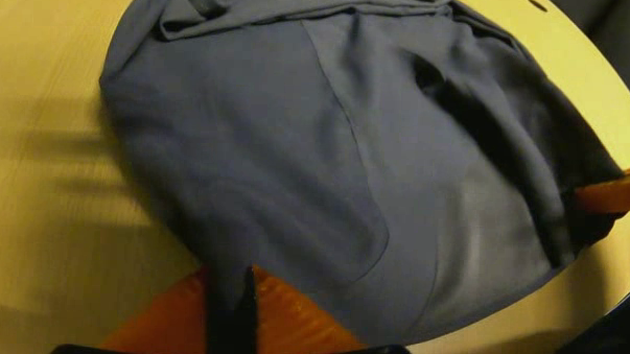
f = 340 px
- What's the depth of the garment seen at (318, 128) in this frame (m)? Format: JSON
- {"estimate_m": 0.215}
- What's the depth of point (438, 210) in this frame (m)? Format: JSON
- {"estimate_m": 0.205}
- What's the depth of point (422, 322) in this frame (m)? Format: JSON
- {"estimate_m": 0.167}
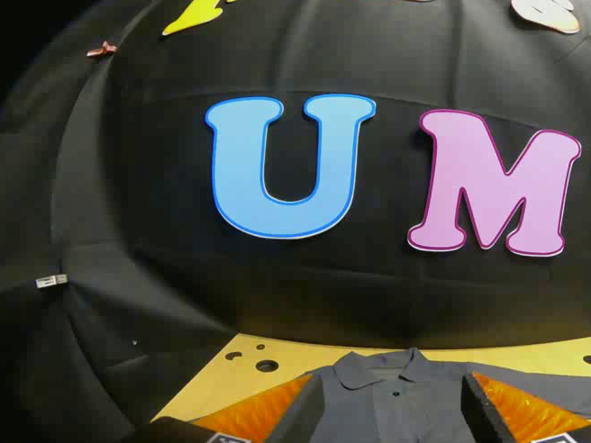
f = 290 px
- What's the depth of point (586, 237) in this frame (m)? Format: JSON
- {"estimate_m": 0.383}
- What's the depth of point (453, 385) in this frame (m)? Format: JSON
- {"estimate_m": 0.430}
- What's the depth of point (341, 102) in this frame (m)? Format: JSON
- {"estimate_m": 0.499}
